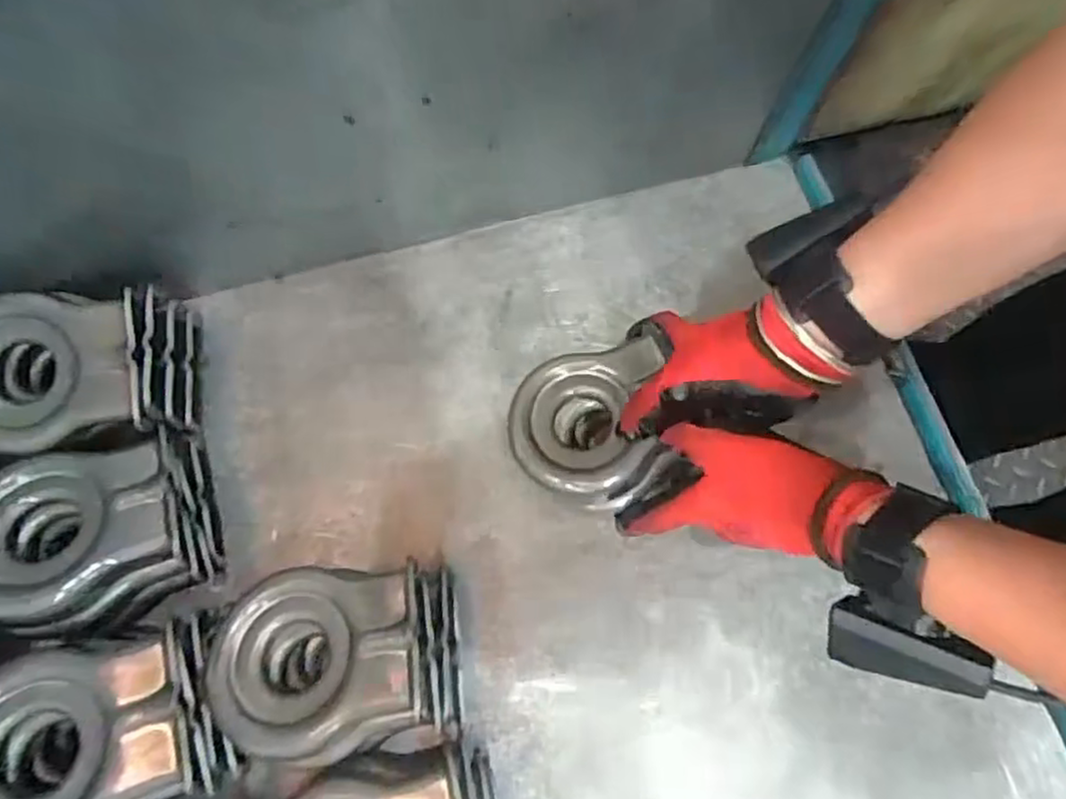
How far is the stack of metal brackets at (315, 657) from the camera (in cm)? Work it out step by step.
Endpoints: (205, 668), (459, 668)
Actual span ~ 15.7 cm
Span in pixels = 459 - 205 = 254 px
Focal length ~ 700 px
Distance from the camera = focal length * actual span / span in pixels = 700 * 15.7 / 254 = 43.3 cm
